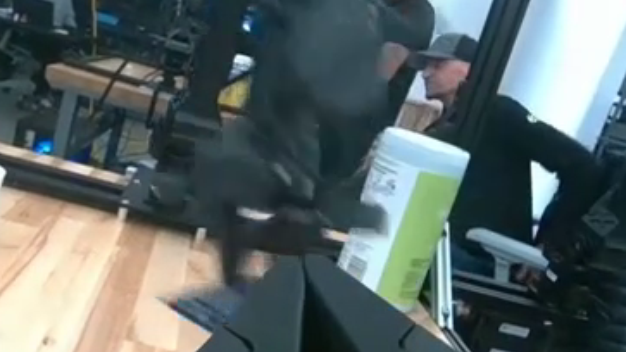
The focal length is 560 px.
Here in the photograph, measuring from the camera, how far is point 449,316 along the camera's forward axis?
28.19 inches

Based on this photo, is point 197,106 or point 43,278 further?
point 197,106

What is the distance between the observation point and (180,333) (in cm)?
50.4

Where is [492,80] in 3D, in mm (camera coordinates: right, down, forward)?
(230, -124, 751)

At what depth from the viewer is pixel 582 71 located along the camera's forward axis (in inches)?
145.92

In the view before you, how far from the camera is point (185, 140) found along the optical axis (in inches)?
27.45

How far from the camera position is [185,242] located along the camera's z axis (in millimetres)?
718

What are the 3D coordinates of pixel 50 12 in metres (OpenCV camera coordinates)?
(-1.745, -1.085, 3.531)

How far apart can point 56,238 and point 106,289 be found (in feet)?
0.382

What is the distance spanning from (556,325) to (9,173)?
0.796 meters

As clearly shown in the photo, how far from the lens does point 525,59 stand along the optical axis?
149.67 inches

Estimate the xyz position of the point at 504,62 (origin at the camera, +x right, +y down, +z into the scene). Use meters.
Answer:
(0.242, -0.145, 0.741)

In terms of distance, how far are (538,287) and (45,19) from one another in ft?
11.780

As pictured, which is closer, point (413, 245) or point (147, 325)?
point (147, 325)

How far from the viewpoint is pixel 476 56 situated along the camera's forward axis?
2.465 feet

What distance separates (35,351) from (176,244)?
299 mm

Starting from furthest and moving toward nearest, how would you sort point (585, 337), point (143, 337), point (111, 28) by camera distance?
point (111, 28)
point (585, 337)
point (143, 337)

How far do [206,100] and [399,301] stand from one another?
13.48 inches

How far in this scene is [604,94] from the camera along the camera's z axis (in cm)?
365.4

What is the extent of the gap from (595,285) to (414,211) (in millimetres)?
358

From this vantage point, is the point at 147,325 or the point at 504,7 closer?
the point at 147,325

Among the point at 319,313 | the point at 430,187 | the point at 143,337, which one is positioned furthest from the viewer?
the point at 430,187

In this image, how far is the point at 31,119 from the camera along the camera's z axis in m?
2.518
